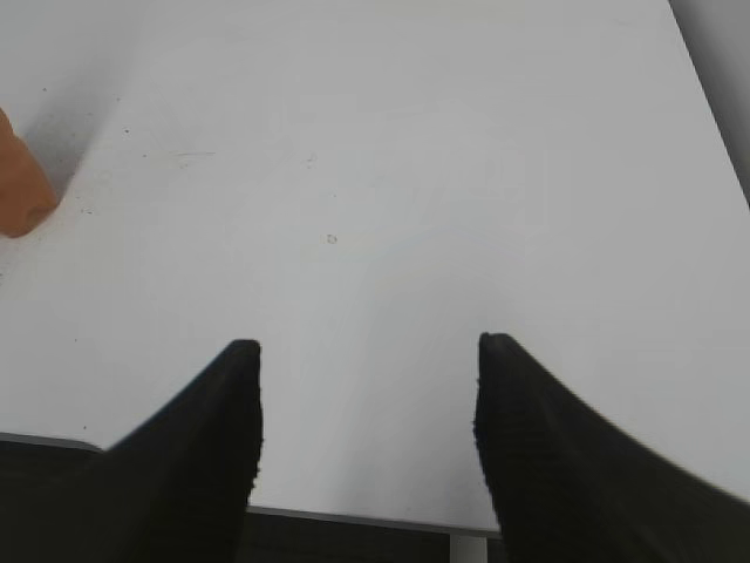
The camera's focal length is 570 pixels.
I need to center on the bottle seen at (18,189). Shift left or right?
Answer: Left
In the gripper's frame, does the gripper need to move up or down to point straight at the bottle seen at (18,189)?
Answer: Down
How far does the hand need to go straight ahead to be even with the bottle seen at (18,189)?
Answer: 265 mm
